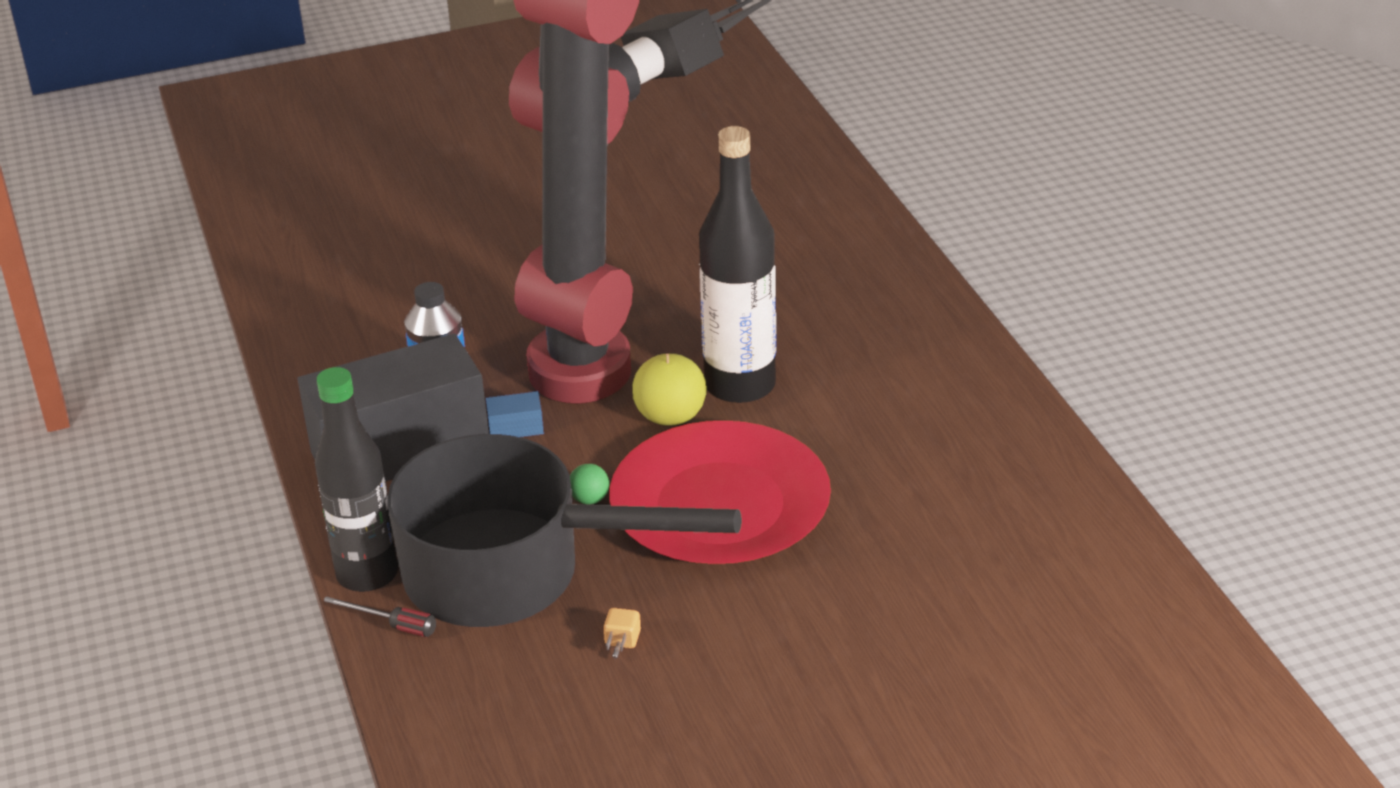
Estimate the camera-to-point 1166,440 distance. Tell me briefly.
About 11.1 ft.

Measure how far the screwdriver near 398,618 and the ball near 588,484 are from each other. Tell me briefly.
Straight line: 0.8 ft.

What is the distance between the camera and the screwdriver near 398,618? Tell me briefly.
Approximately 6.3 ft.

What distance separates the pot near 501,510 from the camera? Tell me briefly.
It's about 6.8 ft away.

